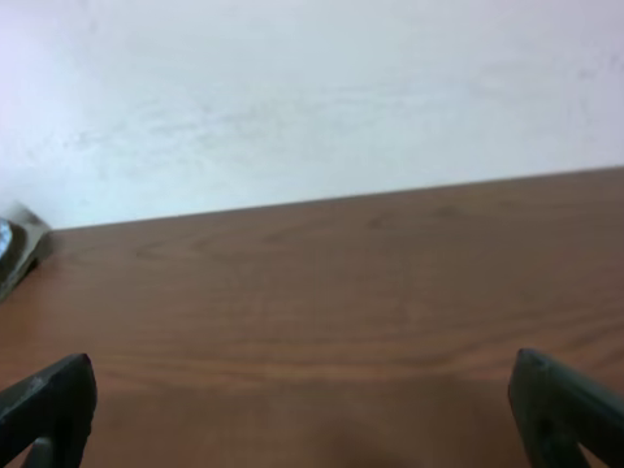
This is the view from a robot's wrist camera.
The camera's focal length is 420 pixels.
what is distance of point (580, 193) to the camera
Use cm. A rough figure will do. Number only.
53
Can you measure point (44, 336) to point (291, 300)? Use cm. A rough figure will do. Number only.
27
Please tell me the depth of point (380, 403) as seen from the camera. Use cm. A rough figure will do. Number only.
31
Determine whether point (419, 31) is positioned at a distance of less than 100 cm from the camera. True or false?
True
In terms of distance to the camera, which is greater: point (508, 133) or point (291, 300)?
point (508, 133)
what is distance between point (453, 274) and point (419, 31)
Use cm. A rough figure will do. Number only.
29
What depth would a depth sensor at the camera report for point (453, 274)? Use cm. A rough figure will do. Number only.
43
